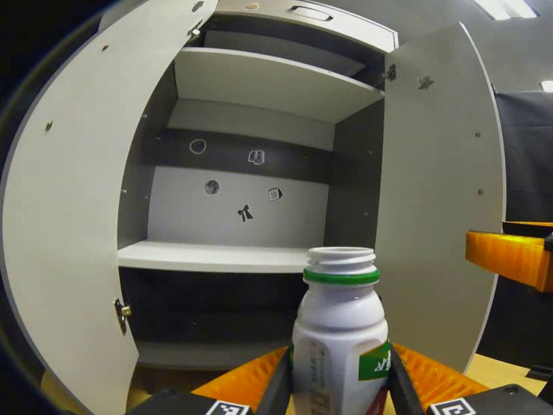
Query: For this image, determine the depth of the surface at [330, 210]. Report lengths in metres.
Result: 0.712
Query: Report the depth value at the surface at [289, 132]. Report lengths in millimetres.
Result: 716
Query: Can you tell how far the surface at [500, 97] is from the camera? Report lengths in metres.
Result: 0.793
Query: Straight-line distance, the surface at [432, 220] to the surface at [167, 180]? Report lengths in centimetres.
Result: 63.4
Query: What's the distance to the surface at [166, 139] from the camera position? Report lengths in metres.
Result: 0.620
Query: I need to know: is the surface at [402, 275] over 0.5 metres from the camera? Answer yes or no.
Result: No.
